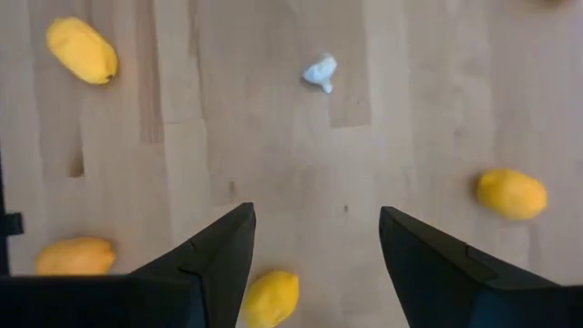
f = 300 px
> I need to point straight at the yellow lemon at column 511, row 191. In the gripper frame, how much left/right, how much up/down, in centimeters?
right by 20.7 cm / down by 7.2 cm
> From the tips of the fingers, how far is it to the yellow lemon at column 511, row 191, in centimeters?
27.8 cm
